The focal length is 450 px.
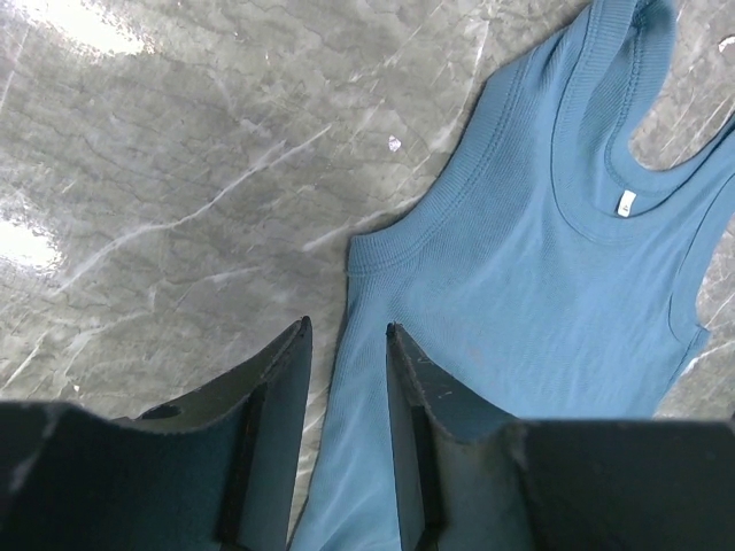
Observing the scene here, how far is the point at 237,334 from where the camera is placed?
21.6cm

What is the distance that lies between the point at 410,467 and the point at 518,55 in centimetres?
22.4

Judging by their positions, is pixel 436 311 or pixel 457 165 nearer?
pixel 457 165

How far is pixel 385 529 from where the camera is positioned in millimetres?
319

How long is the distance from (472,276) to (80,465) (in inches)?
9.77

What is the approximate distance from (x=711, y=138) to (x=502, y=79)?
21.0cm

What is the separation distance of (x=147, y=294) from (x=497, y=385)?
0.235 m

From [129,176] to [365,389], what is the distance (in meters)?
0.166

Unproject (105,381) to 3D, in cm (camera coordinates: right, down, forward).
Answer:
(-11.5, 4.5, 19.6)

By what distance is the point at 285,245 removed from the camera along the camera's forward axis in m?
0.210

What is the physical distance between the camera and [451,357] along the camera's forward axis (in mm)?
284

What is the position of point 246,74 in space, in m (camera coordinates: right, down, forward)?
(-0.047, -0.081, 0.177)

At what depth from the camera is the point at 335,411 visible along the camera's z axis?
10.22 inches

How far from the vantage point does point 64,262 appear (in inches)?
6.81

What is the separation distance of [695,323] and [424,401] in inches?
17.38

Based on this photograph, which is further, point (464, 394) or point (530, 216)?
point (530, 216)

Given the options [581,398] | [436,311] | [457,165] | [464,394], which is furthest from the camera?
[581,398]

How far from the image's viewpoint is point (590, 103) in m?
0.251

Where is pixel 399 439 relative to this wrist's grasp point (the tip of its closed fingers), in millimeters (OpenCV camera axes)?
(14, 20, -44)

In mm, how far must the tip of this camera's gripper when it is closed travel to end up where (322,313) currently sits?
85

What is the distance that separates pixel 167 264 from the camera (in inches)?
7.49

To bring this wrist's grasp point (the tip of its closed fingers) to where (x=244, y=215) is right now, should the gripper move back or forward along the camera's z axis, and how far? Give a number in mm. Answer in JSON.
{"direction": "forward", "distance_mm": 48}

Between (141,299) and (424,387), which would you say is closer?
(424,387)

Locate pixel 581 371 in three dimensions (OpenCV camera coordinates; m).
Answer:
(0.173, 0.074, 0.358)

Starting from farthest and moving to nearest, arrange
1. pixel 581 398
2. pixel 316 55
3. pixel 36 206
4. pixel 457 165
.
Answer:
pixel 581 398
pixel 457 165
pixel 316 55
pixel 36 206

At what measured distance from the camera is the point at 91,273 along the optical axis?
17.9 cm

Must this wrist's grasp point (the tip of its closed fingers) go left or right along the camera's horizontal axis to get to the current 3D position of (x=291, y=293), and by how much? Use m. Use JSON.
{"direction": "left", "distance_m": 0.031}
